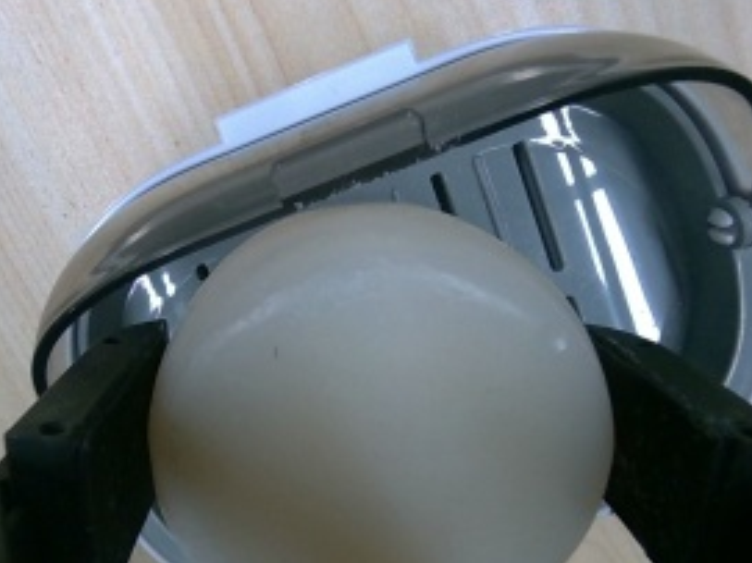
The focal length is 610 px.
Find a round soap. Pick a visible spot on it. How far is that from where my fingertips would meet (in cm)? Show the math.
Where the fingertips would meet: at (365, 359), depth ≈ 11.2 cm
Round soap: at (381, 431), depth ≈ 7.6 cm
Ahead = object depth - fingertip depth = 7.6 - 11.2 = -3.6 cm
Right of the fingertips ≈ -0.1 cm
Down from the fingertips ≈ 0.7 cm
Distance = √(ahead² + right² + down²) = √((-3.6)² + (-0.1)² + 0.7²) = 3.7 cm
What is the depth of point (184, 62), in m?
0.14
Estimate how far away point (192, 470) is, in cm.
8.2
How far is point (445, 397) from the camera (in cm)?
7.5
